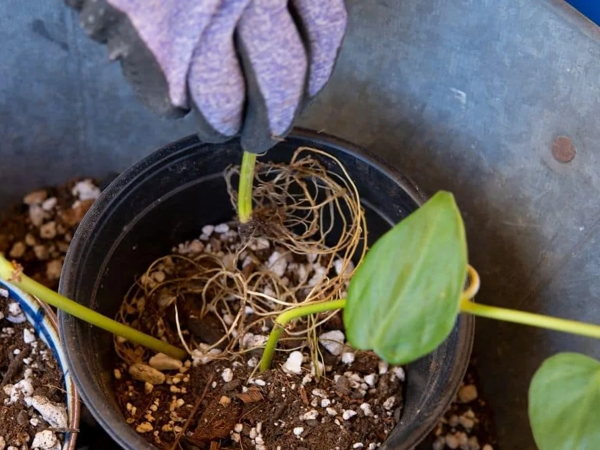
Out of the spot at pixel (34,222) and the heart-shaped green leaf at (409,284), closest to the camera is the heart-shaped green leaf at (409,284).
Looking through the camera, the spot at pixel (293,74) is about 39.0 cm away.
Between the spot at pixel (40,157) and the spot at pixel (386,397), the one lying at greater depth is the spot at pixel (40,157).
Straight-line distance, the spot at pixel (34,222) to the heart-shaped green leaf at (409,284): 26.4 cm.
